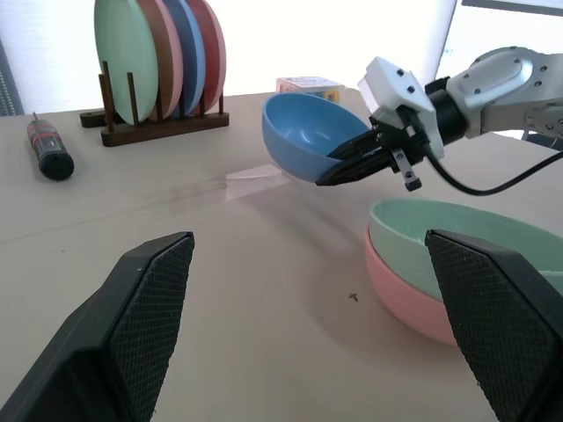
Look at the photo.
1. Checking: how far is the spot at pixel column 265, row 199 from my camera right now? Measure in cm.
40.6
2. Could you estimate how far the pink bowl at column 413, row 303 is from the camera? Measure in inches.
8.7
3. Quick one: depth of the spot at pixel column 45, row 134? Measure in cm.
44.1
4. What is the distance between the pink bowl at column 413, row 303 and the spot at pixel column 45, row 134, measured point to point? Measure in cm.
47.5
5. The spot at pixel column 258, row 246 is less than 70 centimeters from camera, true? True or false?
True
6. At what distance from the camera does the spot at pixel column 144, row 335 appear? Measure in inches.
2.7
